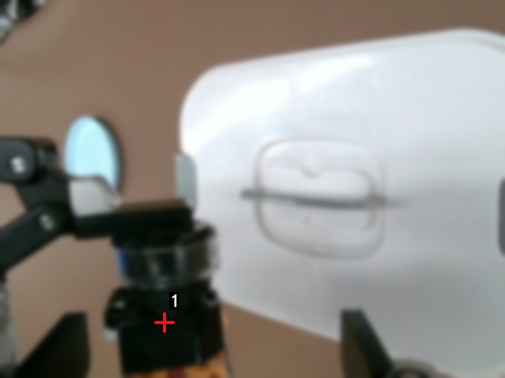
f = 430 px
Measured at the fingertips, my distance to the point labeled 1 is 45 millimeters.
